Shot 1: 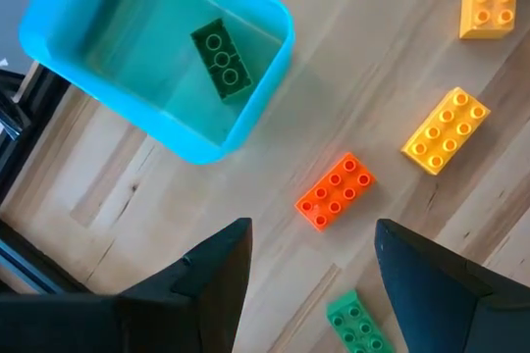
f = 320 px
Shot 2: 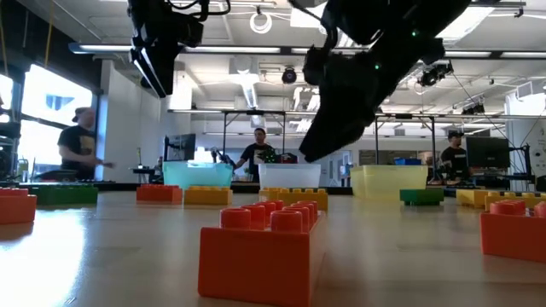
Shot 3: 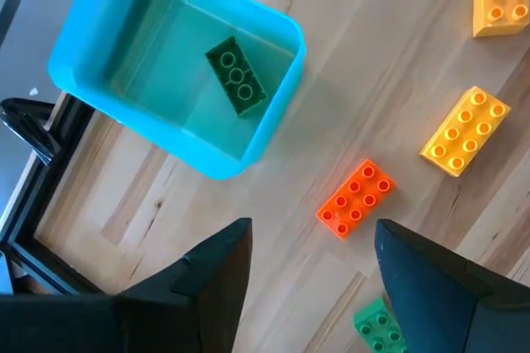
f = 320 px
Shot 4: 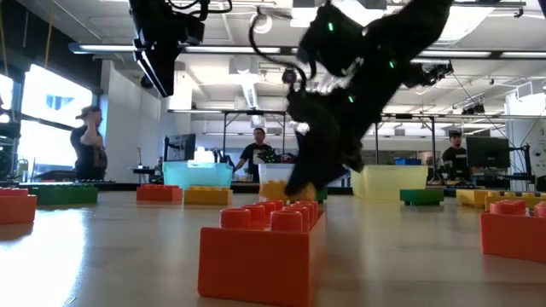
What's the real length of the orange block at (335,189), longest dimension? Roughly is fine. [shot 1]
64mm
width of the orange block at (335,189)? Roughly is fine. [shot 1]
32mm
